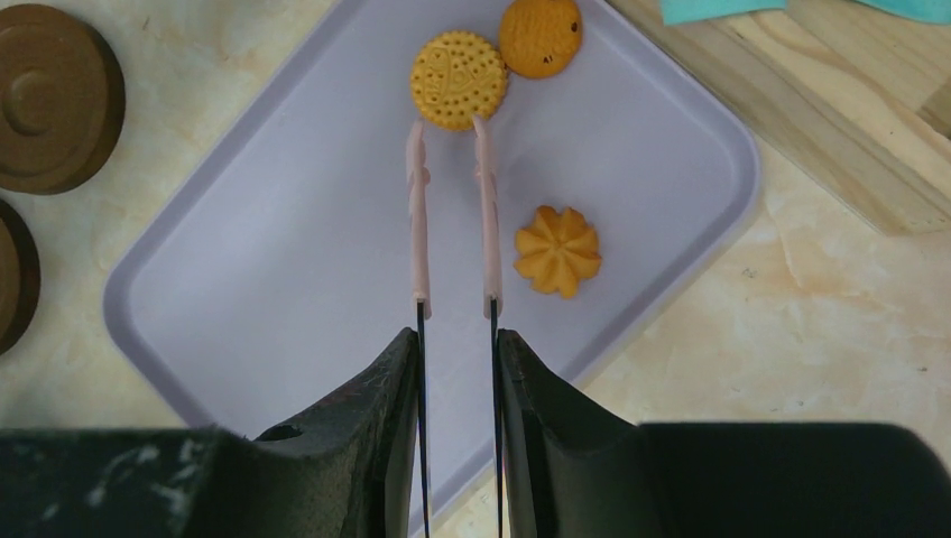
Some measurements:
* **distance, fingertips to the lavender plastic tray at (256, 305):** 16.9 centimetres.
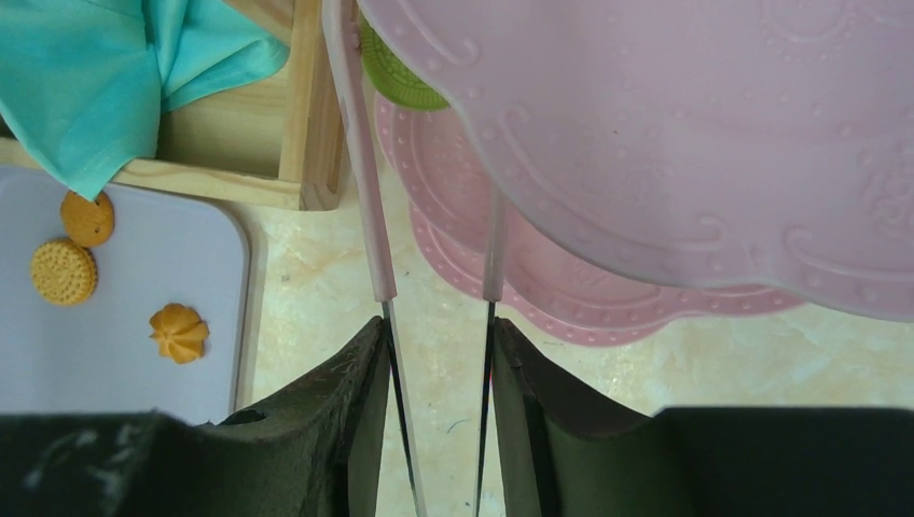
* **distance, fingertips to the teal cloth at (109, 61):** 28.3 centimetres.
